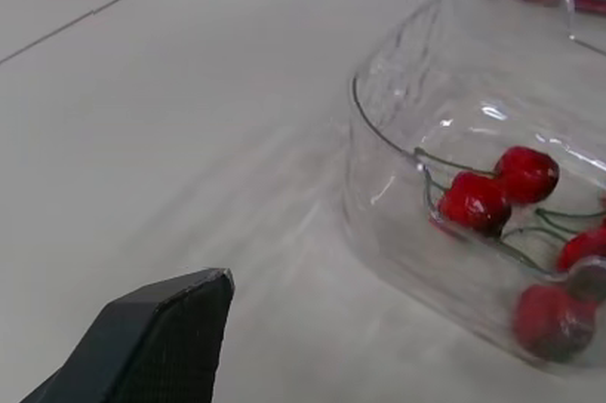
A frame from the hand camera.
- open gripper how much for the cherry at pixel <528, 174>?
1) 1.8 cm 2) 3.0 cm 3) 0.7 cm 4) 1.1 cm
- 2
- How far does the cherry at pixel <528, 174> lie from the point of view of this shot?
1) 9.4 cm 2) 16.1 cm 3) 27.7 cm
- 3
